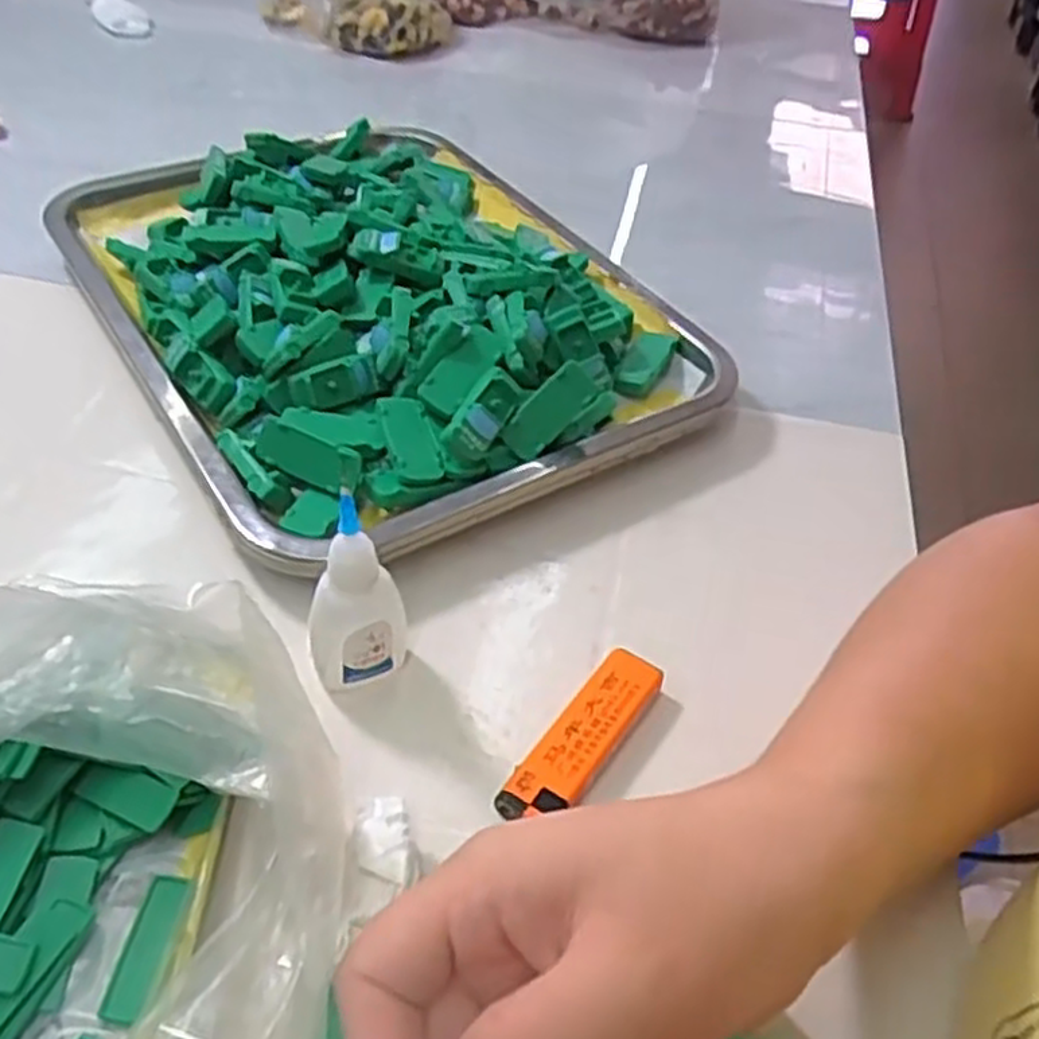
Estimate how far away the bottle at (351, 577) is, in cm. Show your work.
Edge pixels: (345, 488), (344, 690)
Actual size: about 7.2 cm
Size in pixels = sqrt((345 - 344)^2 + (690 - 488)^2) = 202 px
Focal length: about 940 px
Depth = focal length * actual size / size in pixels = 940 * 7.2 / 202 = 33.5 cm
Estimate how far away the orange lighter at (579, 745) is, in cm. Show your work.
Edge pixels: (641, 657), (508, 820)
Actual size: about 7.6 cm
Size in pixels = sqrt((641 - 508)^2 + (820 - 657)^2) = 210 px
Depth = focal length * actual size / size in pixels = 940 * 7.6 / 210 = 34.0 cm
